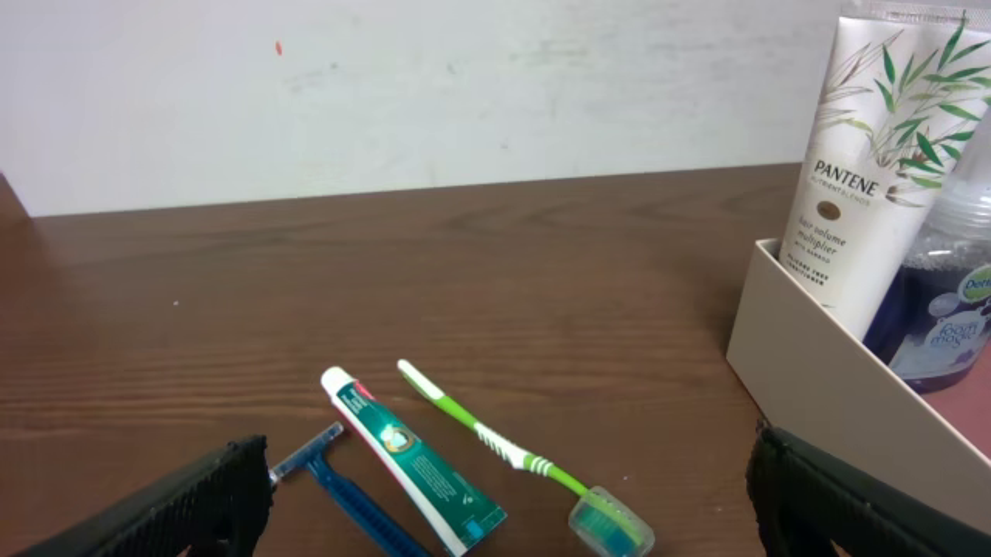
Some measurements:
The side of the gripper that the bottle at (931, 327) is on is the right.
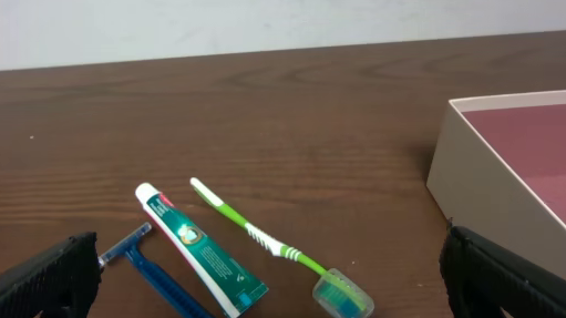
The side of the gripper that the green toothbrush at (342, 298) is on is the right.
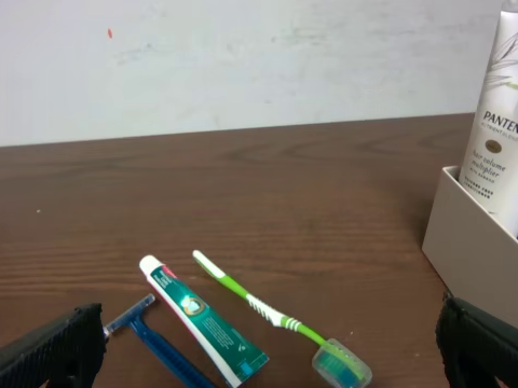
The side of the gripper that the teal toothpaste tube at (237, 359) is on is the left.
